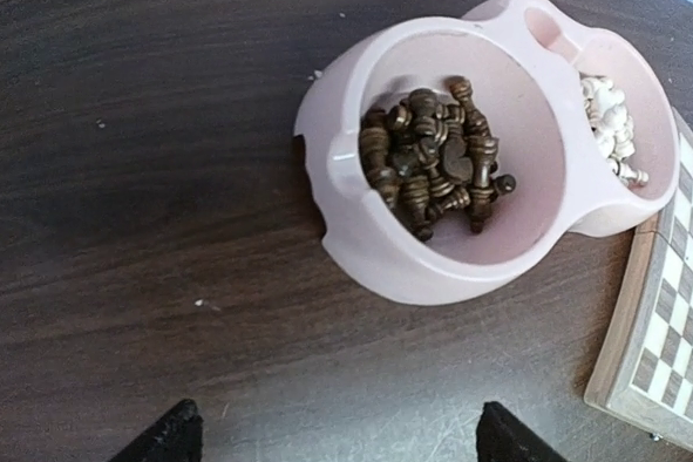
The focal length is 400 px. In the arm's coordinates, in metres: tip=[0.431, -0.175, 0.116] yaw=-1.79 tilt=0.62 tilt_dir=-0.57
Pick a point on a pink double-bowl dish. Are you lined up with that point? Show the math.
Pink double-bowl dish: at (522, 54)
Spot straight below the gripper: (291, 355)
Error right in the image: about 0.116 m
Error up in the image: about 0.161 m
Image right, in the arm's axes = (cos(yaw), sin(yaw)) = (cos(-1.79), sin(-1.79)) = (-0.217, -0.976)
Image up, in the arm's axes = (-sin(yaw), cos(yaw)) = (0.976, -0.217)
Move = error right * image right + error up * image up = 0.116 * (-0.217, -0.976) + 0.161 * (0.976, -0.217) = (0.132, -0.148) m
New position = tip + move = (0.431, -0.175) + (0.132, -0.148) = (0.563, -0.323) m
Length of the move = sqrt(0.132^2 + (-0.148)^2) = 0.198 m
Lined up (within 0.02 m)? 0.198 >= 0.02, so no
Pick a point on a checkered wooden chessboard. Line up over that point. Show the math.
Checkered wooden chessboard: at (645, 382)
Spot straight below the gripper: (291, 355)
Error right in the image: about 0.268 m
Error up in the image: about -0.050 m
Image right, in the arm's axes = (cos(yaw), sin(yaw)) = (cos(-1.79), sin(-1.79)) = (-0.217, -0.976)
Image up, in the arm's axes = (-sin(yaw), cos(yaw)) = (0.976, -0.217)
Move = error right * image right + error up * image up = 0.268 * (-0.217, -0.976) + (-0.050) * (0.976, -0.217) = (-0.107, -0.251) m
New position = tip + move = (0.431, -0.175) + (-0.107, -0.251) = (0.324, -0.426) m
Length of the move = sqrt((-0.107)^2 + (-0.251)^2) = 0.273 m
Lined up before the move (within 0.02 m)? 0.273 >= 0.02, so no
